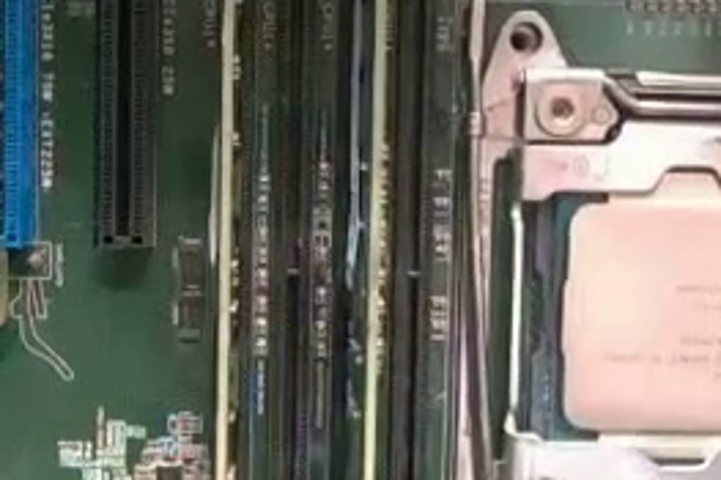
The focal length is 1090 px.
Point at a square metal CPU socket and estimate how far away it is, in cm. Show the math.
Position in the image: (689, 303)
Opposite edges: (688, 198), (688, 432)
Size in pixels = 432 − 198 = 234 px
Actual size ≈ 4.0 cm
Depth = focal length × actual size / size in pixels = 1090 × 4.0 / 234 = 18.6 cm
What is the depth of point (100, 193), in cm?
18.3
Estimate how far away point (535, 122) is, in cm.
18.4
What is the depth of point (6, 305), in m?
0.18
